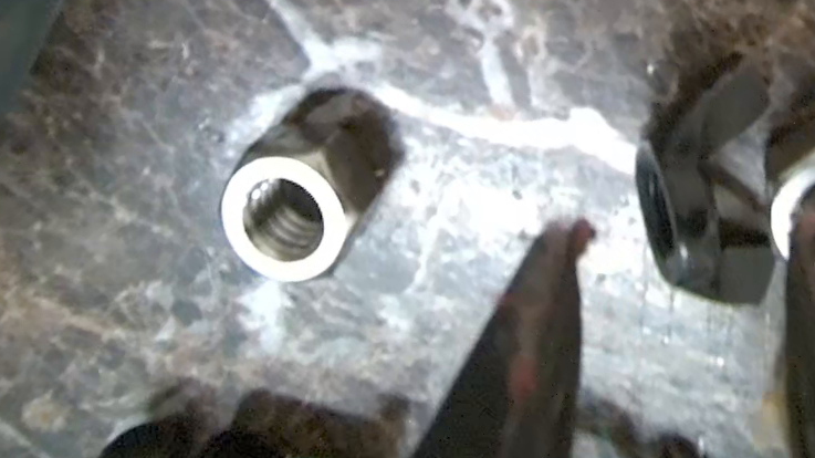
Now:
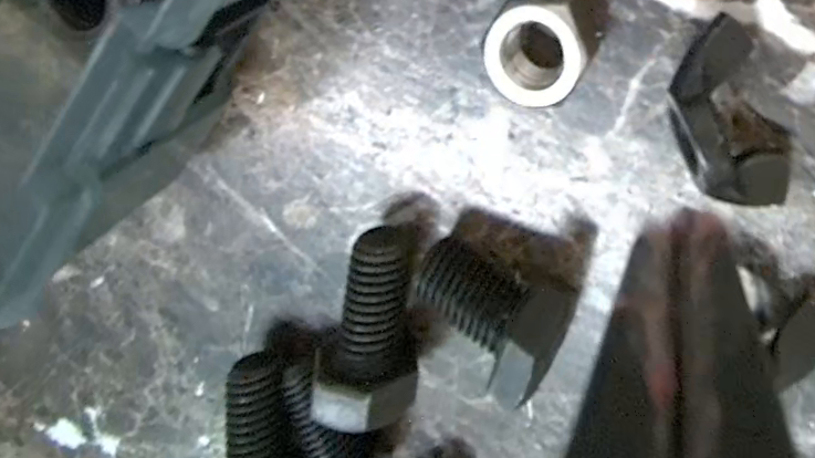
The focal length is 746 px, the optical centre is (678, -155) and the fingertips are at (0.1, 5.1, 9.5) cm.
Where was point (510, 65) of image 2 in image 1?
[260, 232]
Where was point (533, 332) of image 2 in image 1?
out of view
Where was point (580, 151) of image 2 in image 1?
[375, 313]
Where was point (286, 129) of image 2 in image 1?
[12, 317]
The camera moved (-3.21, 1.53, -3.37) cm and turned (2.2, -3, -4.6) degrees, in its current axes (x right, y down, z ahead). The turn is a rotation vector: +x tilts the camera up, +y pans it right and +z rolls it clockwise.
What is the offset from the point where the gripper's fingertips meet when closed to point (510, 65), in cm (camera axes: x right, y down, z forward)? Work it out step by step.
Match in image 1: (260, 232)
Lens distortion: small
With the camera's turn undone = (260, 232) rotated by (-2.2, 3, 4.6) degrees = (272, 224)
Parallax in x = 272 - 510 = -238 px
Pixels from centre = 272 - 678 = -406 px
Depth = (focal length * move right - pixels from centre * move ahead) / parallax = (746 * (-3.21) - (-406) * (-3.37)) / (-238) = (-2394.66 - 1368.22) / (-238) = -3762.88 / (-238) = 15.8 cm
Right of the camera: about -3.6 cm
Down from the camera: about 4.4 cm
From the fingertips = (right, down, depth) - fingertips = (-3.6, 4.4, 15.8) - (0.1, 5.1, 9.5) = (-3.7, -0.7, 6.3) cm
Would the fingertips close on that exact spot? no
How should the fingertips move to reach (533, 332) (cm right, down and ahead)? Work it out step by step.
Match in image 1: out of view, so can't triangulate
Estimated depth: about 15.3 cm
Right of the camera: about -3.0 cm
Down from the camera: about 9.3 cm
From the fingertips = (right, down, depth) - fingertips = (-3.0, 9.3, 15.3) - (0.1, 5.1, 9.5) = (-3.1, 4.2, 5.8) cm
Would the fingertips close on that exact spot? no
